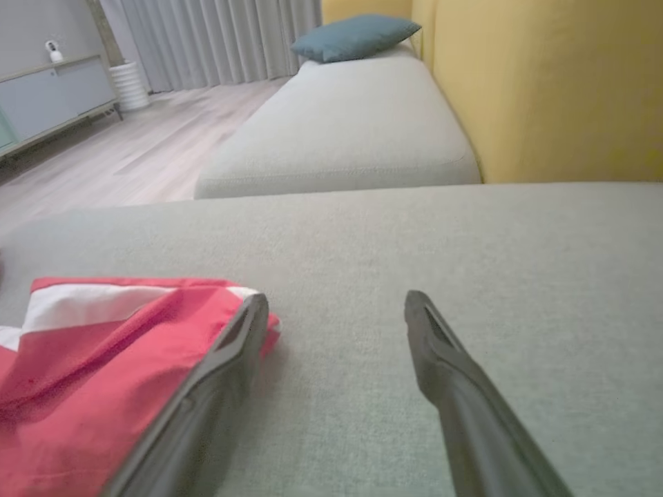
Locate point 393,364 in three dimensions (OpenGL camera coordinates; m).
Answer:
(0.041, -0.078, -0.222)

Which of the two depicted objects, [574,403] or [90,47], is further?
[90,47]

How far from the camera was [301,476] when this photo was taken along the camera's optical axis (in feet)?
0.585

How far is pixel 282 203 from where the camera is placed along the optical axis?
1.477 ft

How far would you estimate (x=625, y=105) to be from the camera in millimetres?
446

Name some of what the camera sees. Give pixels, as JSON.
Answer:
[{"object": "garment", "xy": [97, 359]}]

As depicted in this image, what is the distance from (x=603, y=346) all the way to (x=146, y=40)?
14.549 ft

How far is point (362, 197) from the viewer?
1.422 feet

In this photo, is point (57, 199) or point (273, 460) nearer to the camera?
point (273, 460)

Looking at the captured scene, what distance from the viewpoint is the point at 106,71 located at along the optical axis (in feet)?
8.875

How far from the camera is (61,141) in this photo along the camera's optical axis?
8.377ft

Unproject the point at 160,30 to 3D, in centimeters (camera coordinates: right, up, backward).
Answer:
(-168.0, 214.8, -345.2)

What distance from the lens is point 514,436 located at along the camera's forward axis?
0.191ft

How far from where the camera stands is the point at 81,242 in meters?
0.428

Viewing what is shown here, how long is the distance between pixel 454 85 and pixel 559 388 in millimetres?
915

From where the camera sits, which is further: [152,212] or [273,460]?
[152,212]

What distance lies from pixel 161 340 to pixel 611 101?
587mm

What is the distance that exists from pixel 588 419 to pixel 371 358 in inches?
5.07
